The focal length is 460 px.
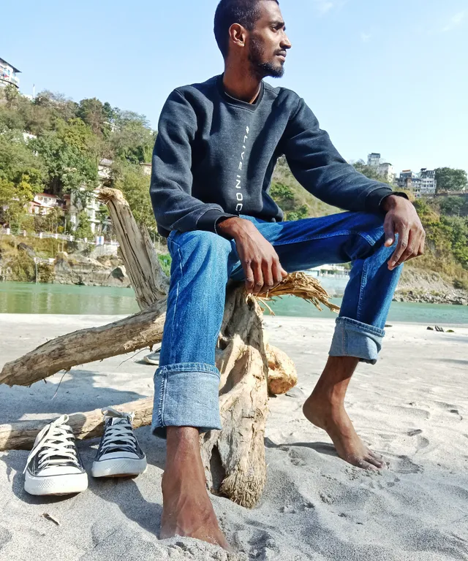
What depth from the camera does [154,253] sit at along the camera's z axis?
11.9 ft

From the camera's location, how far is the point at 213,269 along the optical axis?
4.74 feet

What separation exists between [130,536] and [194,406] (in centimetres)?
35

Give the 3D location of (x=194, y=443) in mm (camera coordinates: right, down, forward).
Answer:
(-109, 449, 1263)

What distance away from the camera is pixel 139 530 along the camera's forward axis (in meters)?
1.16

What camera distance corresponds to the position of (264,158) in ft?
6.88

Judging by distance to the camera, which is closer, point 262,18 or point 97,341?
point 262,18

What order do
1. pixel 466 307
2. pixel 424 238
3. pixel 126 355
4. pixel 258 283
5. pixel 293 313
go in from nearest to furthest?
1. pixel 258 283
2. pixel 424 238
3. pixel 126 355
4. pixel 293 313
5. pixel 466 307

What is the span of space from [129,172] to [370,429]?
2553 inches

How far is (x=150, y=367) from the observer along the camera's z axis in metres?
4.49

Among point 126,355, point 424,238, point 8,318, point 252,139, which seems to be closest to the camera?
point 424,238

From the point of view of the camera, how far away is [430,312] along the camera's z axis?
101 feet

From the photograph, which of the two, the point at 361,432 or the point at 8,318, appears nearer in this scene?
the point at 361,432

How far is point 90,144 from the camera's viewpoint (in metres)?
71.9

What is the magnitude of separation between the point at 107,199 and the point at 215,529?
283 centimetres

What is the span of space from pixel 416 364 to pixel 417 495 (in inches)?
165

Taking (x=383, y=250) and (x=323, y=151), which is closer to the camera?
(x=383, y=250)

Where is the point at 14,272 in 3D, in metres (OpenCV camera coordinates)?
(-21.07, -0.81, 44.09)

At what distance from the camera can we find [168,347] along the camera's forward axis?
1374mm

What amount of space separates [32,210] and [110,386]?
5647cm

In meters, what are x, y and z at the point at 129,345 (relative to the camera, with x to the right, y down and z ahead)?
(-0.65, 0.40, 2.86)

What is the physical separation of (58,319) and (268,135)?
933cm

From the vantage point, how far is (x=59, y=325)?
9.05 meters
